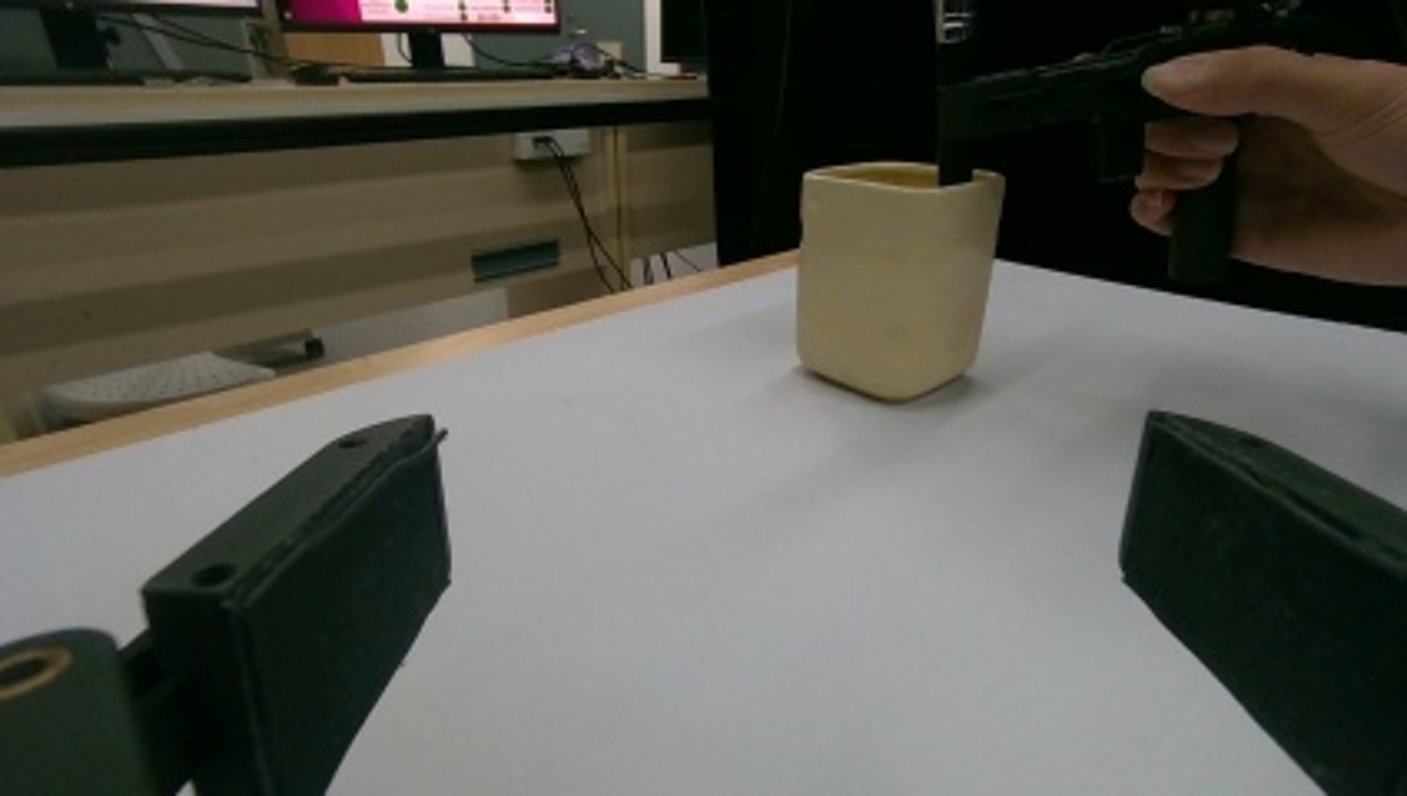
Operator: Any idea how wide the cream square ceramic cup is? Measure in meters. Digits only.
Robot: 0.094
